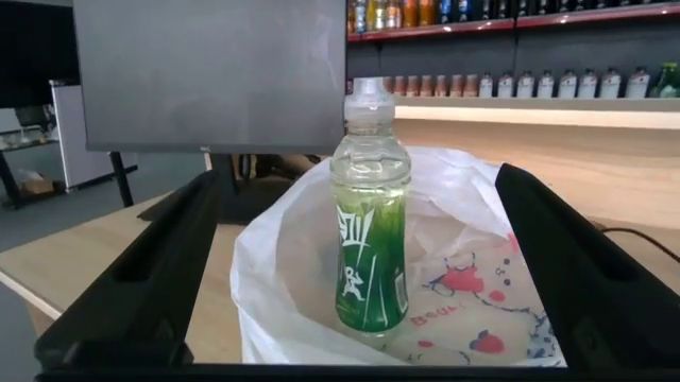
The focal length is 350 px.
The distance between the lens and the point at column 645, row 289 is 7.1 cm.
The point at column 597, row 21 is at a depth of 147.3 cm.
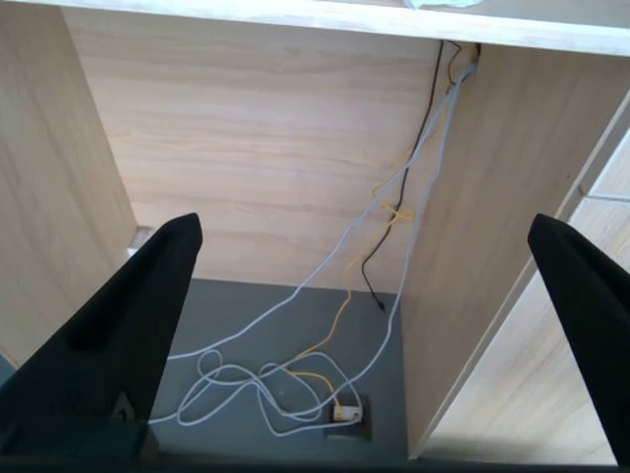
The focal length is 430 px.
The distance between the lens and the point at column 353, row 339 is 113.4 cm.
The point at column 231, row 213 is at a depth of 108.3 cm.
